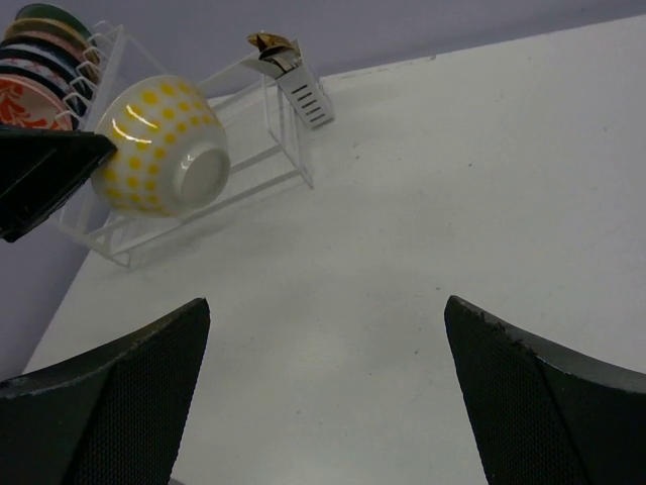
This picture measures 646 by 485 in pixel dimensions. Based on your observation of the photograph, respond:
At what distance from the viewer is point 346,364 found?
46.0 centimetres

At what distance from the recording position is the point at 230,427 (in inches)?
19.09

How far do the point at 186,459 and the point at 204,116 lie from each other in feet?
1.371

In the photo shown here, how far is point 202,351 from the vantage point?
0.140 meters

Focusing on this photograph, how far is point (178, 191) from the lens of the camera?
297 millimetres

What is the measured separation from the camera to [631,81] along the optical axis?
0.476 metres

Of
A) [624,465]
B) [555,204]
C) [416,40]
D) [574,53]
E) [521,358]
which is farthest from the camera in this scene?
[416,40]

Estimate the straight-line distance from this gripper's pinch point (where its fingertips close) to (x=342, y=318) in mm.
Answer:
348

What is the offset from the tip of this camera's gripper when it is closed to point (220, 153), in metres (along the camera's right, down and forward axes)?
(-0.086, -0.093, 0.163)

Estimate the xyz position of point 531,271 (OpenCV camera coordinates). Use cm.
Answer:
(21.4, 2.4, 42.2)

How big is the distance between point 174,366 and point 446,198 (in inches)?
17.76

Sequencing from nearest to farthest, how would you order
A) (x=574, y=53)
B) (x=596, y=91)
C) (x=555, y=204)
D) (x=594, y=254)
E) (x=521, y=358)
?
1. (x=521, y=358)
2. (x=594, y=254)
3. (x=555, y=204)
4. (x=596, y=91)
5. (x=574, y=53)

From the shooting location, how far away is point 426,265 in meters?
0.477

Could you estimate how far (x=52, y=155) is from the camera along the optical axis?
26.0cm

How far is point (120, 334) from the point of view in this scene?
650 mm

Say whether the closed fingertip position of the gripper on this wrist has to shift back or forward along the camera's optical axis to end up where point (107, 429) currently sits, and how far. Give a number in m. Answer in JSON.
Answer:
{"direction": "back", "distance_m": 0.069}

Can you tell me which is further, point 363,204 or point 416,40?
point 416,40

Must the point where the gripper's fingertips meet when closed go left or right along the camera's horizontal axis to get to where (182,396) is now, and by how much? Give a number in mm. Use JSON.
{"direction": "left", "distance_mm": 44}

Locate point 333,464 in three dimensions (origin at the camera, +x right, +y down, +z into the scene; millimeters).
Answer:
(3, 226, 414)

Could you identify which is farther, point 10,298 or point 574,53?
point 10,298

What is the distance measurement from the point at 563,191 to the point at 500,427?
0.426 m

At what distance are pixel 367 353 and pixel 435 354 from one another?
7.7cm

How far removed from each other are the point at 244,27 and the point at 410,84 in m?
0.328

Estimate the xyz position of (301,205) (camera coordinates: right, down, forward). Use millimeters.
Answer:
(-46, -66, 612)

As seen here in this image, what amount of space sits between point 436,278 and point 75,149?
1.215 ft

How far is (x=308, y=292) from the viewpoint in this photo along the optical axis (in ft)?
1.739

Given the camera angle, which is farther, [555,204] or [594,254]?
[555,204]
